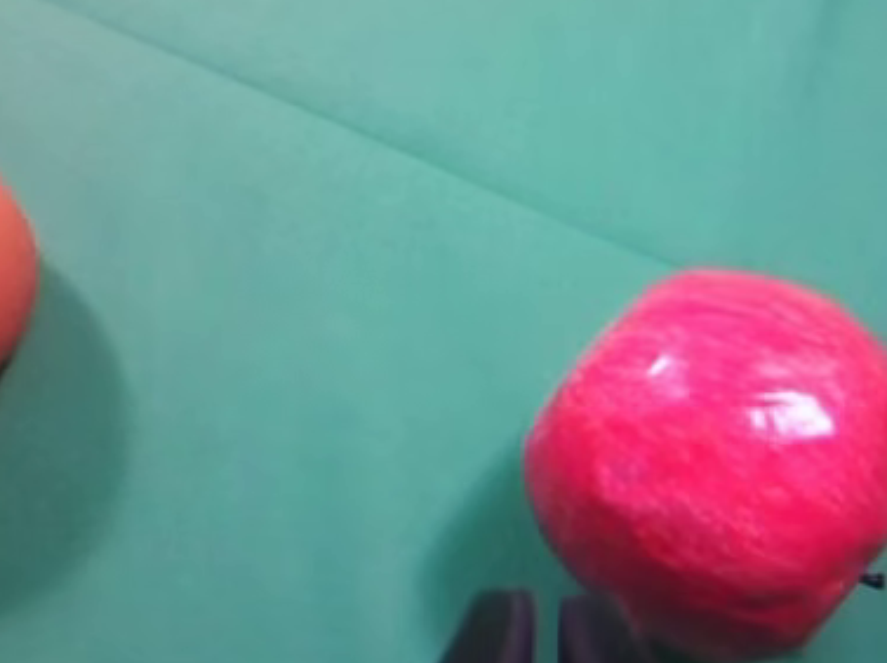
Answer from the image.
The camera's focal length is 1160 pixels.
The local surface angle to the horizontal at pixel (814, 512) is 17 degrees.
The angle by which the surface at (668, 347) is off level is 27 degrees.
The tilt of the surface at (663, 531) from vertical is 52 degrees.
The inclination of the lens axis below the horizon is 73 degrees.
